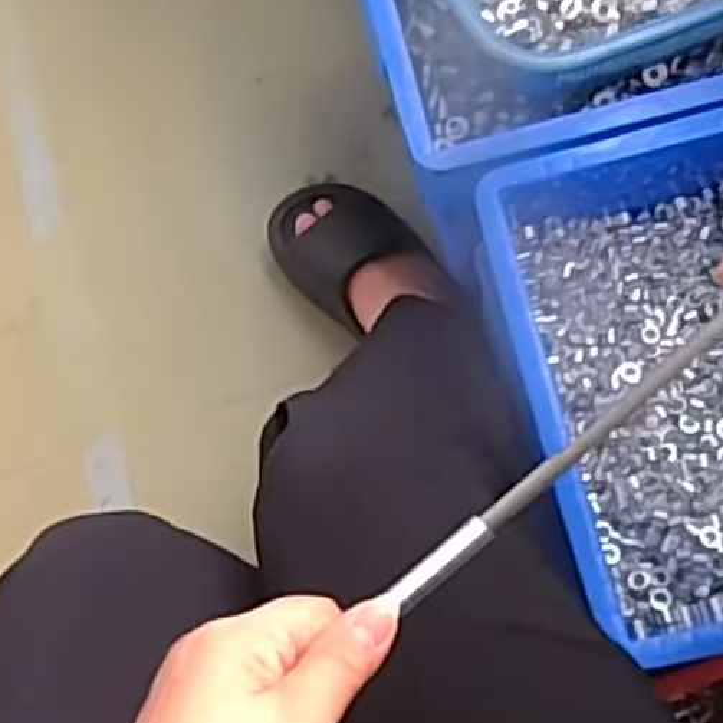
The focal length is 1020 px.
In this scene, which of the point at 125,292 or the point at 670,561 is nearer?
the point at 670,561

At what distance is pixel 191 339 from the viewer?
3.198 feet

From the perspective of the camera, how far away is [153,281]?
3.148 ft

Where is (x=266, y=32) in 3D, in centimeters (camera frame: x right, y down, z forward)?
(-9.9, -34.5, 106.3)

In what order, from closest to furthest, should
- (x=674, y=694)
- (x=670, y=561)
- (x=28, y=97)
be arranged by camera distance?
(x=670, y=561) → (x=674, y=694) → (x=28, y=97)

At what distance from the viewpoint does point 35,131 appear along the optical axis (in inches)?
40.32

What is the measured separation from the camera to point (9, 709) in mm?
489

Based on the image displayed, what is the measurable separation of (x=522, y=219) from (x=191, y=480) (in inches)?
17.15

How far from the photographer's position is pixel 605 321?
68.0 centimetres

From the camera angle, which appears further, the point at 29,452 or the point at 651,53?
the point at 29,452

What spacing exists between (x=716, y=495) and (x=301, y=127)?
0.567m

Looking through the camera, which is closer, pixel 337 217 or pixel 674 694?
pixel 674 694

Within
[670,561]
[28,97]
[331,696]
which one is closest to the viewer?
[331,696]

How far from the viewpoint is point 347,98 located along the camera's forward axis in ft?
3.448

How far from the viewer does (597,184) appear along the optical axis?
0.705 meters

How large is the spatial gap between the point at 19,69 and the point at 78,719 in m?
0.833

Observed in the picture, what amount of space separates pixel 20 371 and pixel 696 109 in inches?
26.16

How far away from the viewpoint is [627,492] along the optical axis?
64.3 centimetres

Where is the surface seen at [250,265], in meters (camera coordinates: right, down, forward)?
(-0.107, -0.094, 0.987)

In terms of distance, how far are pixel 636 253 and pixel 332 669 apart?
41.4 cm

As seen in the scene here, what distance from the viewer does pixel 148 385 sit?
3.148ft

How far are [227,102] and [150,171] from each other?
112 millimetres

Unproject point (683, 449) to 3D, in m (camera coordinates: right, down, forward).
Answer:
(0.208, 0.056, 0.658)
